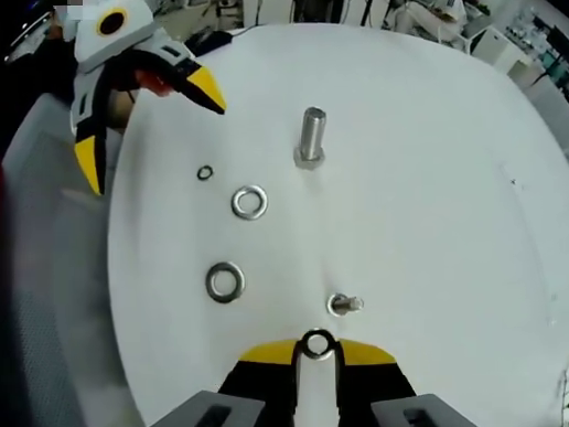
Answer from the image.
Work out how far the white table at column 443, row 190 is from the small bolt at column 344, row 303.
1. 39 cm 2. 19 cm 3. 79 cm 4. 9 cm
Answer: 2
Tell me the distance between the loose small washer at column 203, row 172 and the large washer at column 225, row 281.
1. 18 cm 2. 12 cm 3. 5 cm 4. 8 cm
Answer: 2
From this vantage point, how far off is point column 313, row 257?
1. 20 cm 2. 9 cm
Answer: 1
How far away from the viewer does point column 183, row 234 sit?
1. 2 cm 2. 21 cm 3. 5 cm 4. 10 cm
Answer: 2
How far does the large washer at column 225, row 281 lie from the point of view of this shot?
1. 34 cm 2. 19 cm
Answer: 2
Work out how far point column 172, row 273 is from the camera's viewpoint.
1. 20 cm 2. 43 cm
Answer: 1
Length of the straight line joining the large bolt at column 311, row 137 and point column 183, row 234?
1. 15 cm 2. 3 cm 3. 32 cm 4. 7 cm
Answer: 1
